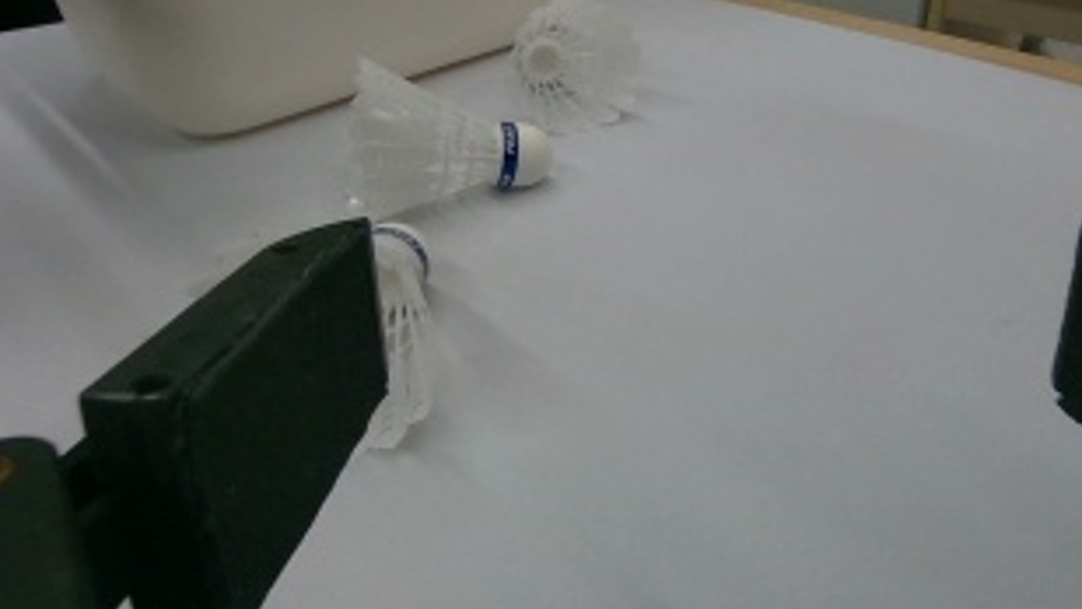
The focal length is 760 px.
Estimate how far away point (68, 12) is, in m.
0.380
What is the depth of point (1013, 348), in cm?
22.4
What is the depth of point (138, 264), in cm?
26.8
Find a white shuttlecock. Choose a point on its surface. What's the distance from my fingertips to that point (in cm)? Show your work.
Where the fingertips would meet: at (710, 246), depth ~ 11.2 cm
White shuttlecock: at (576, 54), depth ~ 34.8 cm
Forward = object depth - fingertip depth = 34.8 - 11.2 = 23.6 cm
Right of the fingertips ~ -4.3 cm
Down from the fingertips ~ -7.4 cm
Straight-line distance = sqrt(forward**2 + right**2 + down**2) = sqrt(23.6**2 + (-4.3)**2 + (-7.4)**2) = 25.1 cm
